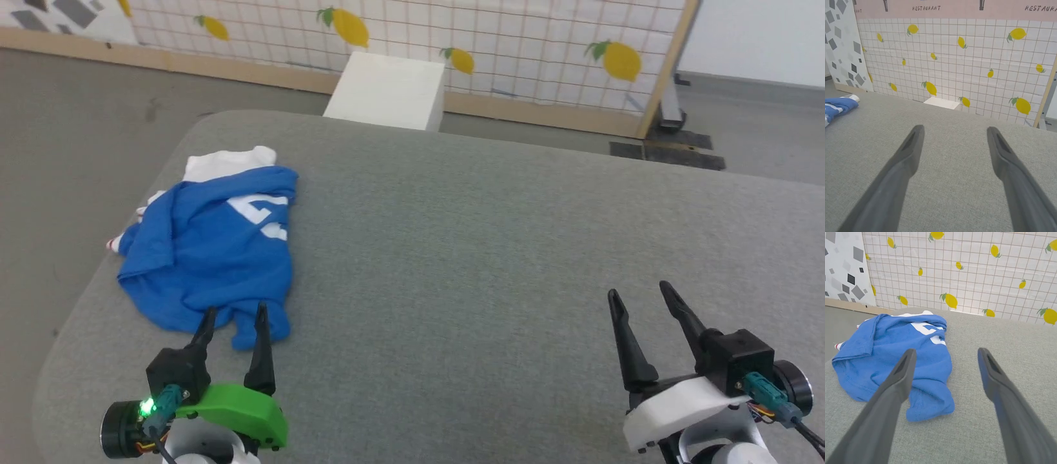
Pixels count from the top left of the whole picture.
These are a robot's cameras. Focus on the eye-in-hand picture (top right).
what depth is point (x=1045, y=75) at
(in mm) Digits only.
658

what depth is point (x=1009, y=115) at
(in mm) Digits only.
816

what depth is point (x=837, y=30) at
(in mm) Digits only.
1111

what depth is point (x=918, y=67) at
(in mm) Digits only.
960

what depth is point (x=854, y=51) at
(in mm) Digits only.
1133

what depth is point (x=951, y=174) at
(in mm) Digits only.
248

